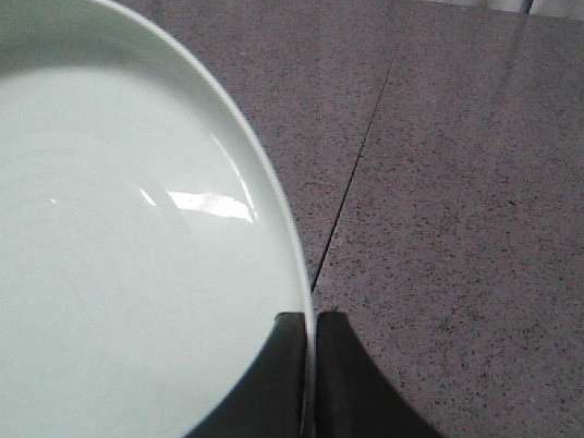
Distance of point x=418, y=3 from the lens? (in centimetres) No need to be exact. Use a full sentence. Answer: As far as I can tell, point x=418, y=3 is 68 cm from the camera.
Please report the distance between the lens and point x=178, y=247. (in centimetres) No need to be exact. Use a full sentence. Answer: The estimated depth of point x=178, y=247 from the camera is 15 cm.
How far into the scene is point x=568, y=417, counting from the camera? (in centimetres) No need to be exact. Use a full sentence. Answer: The camera is separated from point x=568, y=417 by 29 cm.
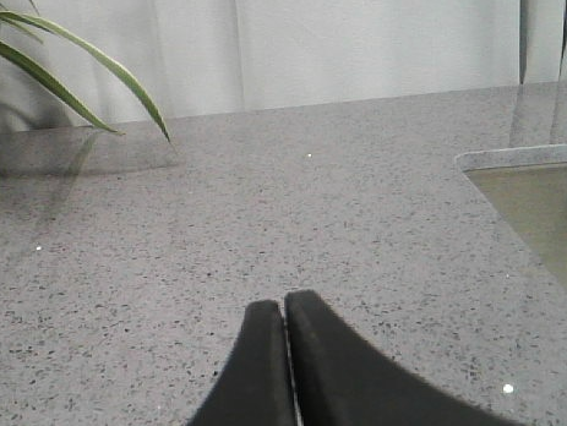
Distance of point x=47, y=266 from the lens? (in centimetres) No need to be exact. Use a full sentence. Answer: As far as I can tell, point x=47, y=266 is 36 cm from the camera.
Please report the distance between the lens and the speckled grey countertop near x=221, y=222. (in centimetres) No need to be exact. Use a full sentence. Answer: The estimated depth of the speckled grey countertop near x=221, y=222 from the camera is 41 cm.
How far into the scene is point x=458, y=260, counting from the camera? (in centimetres) No need to be exact. Use a full sentence. Answer: The camera is separated from point x=458, y=260 by 36 cm.
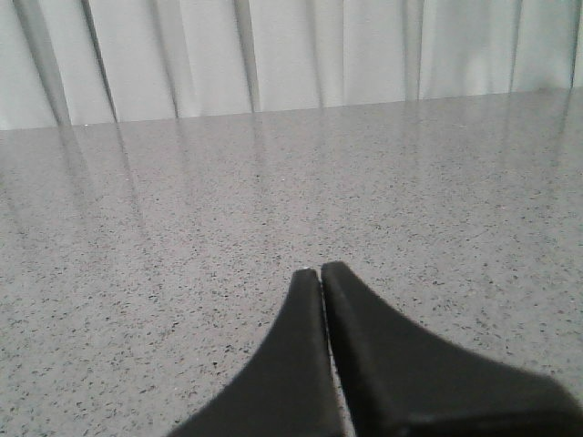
Distance of the pale curtain near x=274, y=55 from the lens? (in centimetres) No need to be exact. Use a full sentence. Answer: As far as I can tell, the pale curtain near x=274, y=55 is 71 cm from the camera.
Please report the distance between the lens and point x=352, y=378. (in centimetres) No need to be exact. Use a full sentence. Answer: The estimated depth of point x=352, y=378 from the camera is 8 cm.
How far into the scene is point x=269, y=352, counting from the camera? (in centimetres) No need to be exact. Use a full sentence. Answer: The camera is separated from point x=269, y=352 by 7 cm.
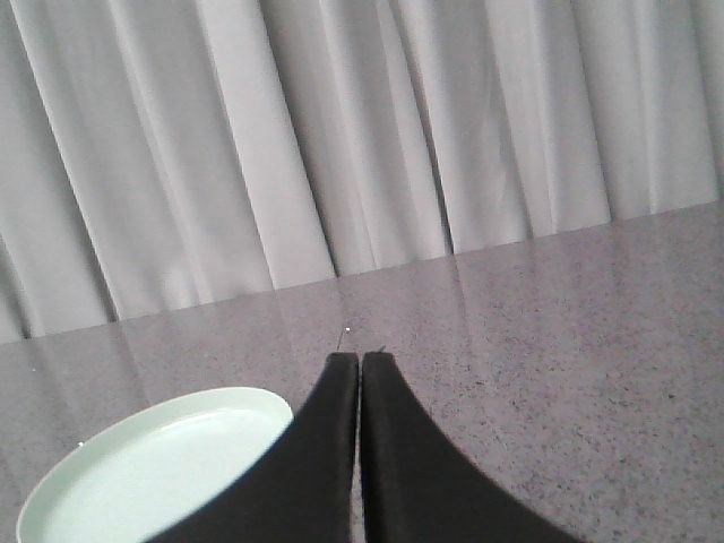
Distance of the plate near x=148, y=468 from the lens? (in centimetres) No need to be exact. Use a full sentence. Answer: As far as I can tell, the plate near x=148, y=468 is 41 cm from the camera.
Please report the distance between the lens and point x=308, y=460. (in centimetres) No need to be exact. Use a full sentence. Answer: The estimated depth of point x=308, y=460 from the camera is 8 cm.
How far into the scene is point x=660, y=163, counting from the camera? (in centimetres) No need to be exact. Use a full sentence. Answer: The camera is separated from point x=660, y=163 by 75 cm.
